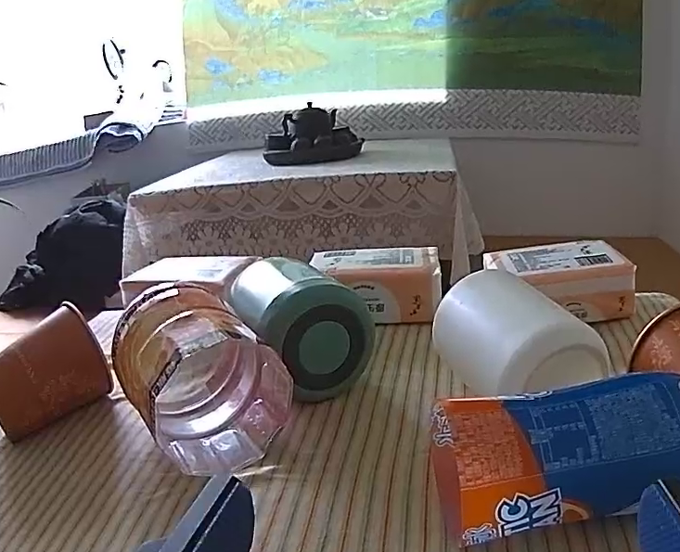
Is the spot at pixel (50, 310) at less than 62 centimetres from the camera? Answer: No.
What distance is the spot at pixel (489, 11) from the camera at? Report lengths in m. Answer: 1.607
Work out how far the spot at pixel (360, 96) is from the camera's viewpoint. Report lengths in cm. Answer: 176.6
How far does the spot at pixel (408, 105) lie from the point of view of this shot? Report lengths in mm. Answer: 1747
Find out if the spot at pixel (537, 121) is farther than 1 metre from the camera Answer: Yes.
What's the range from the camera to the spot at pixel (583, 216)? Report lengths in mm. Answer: 1772
